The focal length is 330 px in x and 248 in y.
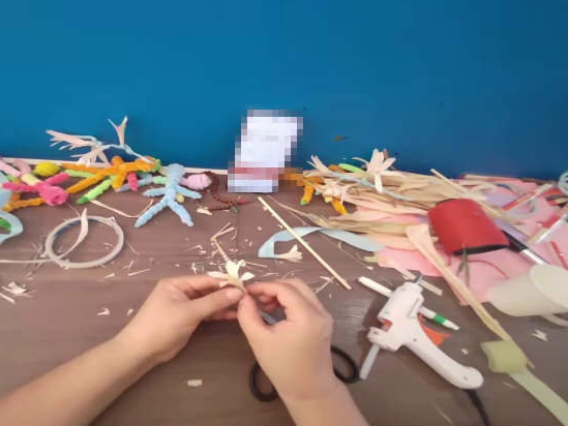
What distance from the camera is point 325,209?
52.7 centimetres

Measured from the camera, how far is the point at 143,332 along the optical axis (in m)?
0.26

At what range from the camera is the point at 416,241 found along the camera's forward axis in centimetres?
51.2

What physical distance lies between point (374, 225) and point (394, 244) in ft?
0.14

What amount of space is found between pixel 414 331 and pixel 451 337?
0.07 meters

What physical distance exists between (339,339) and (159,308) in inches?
8.42

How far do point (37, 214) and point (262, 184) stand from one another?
307 millimetres

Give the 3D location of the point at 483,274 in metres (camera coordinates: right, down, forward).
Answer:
(0.259, 0.107, 0.528)

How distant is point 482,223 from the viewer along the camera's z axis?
49.8 cm

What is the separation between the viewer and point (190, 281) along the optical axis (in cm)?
30.9

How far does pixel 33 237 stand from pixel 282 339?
307 mm

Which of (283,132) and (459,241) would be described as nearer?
(283,132)

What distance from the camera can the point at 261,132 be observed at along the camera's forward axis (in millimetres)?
426

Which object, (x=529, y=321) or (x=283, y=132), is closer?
(x=283, y=132)

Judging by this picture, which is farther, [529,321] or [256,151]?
[529,321]

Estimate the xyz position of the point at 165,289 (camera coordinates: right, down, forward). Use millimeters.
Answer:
(-107, 93, 294)

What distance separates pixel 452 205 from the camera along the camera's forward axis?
1.715 ft

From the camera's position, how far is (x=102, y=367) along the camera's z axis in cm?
24.6

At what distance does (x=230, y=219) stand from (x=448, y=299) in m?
0.30

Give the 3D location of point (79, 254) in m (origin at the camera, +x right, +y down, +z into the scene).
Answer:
(-0.232, 0.065, 0.346)

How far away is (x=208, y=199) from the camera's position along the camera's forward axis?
463 millimetres
